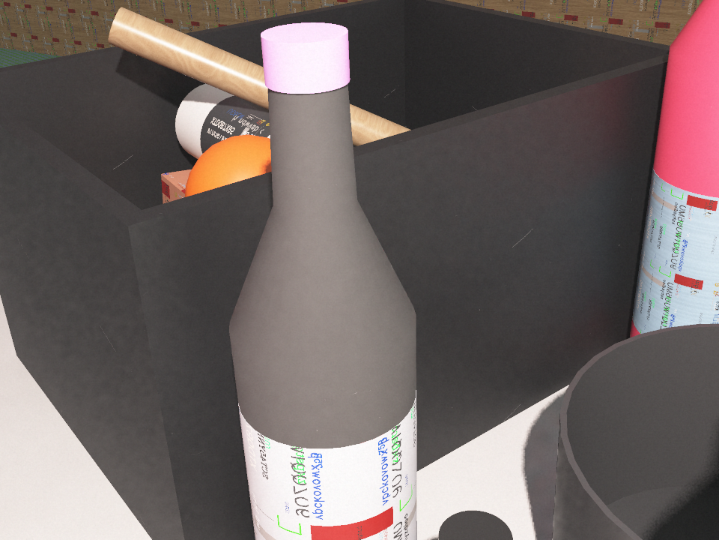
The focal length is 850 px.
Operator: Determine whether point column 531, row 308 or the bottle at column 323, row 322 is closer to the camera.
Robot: the bottle at column 323, row 322
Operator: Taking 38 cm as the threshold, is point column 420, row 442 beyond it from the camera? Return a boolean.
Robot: true
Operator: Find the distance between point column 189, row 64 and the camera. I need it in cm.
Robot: 55.3 cm
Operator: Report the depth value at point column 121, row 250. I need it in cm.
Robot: 36.9 cm
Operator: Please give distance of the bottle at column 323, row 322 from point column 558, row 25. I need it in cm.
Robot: 41.7 cm
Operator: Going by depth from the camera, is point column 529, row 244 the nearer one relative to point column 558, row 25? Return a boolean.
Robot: true
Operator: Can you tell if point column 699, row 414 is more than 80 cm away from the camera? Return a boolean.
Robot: false
